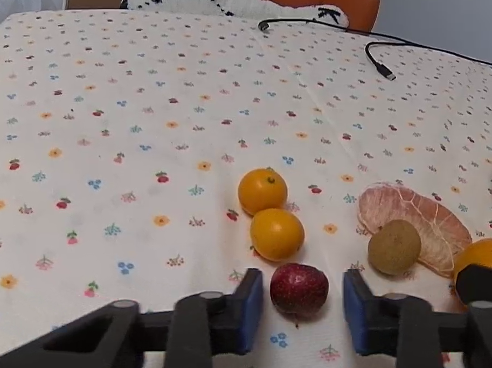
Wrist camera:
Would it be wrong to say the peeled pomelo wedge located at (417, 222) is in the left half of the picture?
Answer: Yes
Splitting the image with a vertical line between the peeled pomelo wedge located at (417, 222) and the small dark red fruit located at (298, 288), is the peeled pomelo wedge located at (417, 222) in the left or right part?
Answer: Right
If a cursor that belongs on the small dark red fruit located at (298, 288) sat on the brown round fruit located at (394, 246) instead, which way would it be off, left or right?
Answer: Right
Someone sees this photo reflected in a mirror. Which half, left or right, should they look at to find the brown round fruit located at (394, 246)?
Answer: Left
